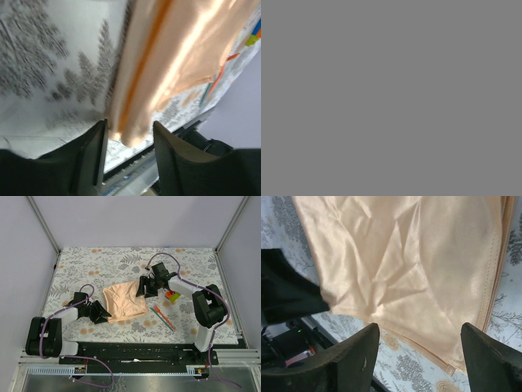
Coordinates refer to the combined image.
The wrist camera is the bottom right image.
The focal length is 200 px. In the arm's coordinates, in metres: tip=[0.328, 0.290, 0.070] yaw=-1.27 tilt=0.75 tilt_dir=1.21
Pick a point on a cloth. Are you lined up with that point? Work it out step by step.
Cloth: pixel (408, 257)
Where the gripper would land, going straight down: (459, 297)
Error right in the image: about -0.062 m
Error up in the image: about 0.031 m
Image right, in the arm's axes = (cos(yaw), sin(yaw)) = (cos(-1.27), sin(-1.27)) = (0.296, -0.955)
Image up, in the arm's axes = (-sin(yaw), cos(yaw)) = (0.955, 0.296)
Move = error right * image right + error up * image up = -0.062 * (0.296, -0.955) + 0.031 * (0.955, 0.296) = (0.011, 0.068) m
Target = tip + move = (0.328, 0.290) + (0.011, 0.068) = (0.339, 0.358) m
Length of the move = sqrt(0.011^2 + 0.068^2) = 0.069 m
Lined up (within 0.02 m)? 0.069 >= 0.02, so no
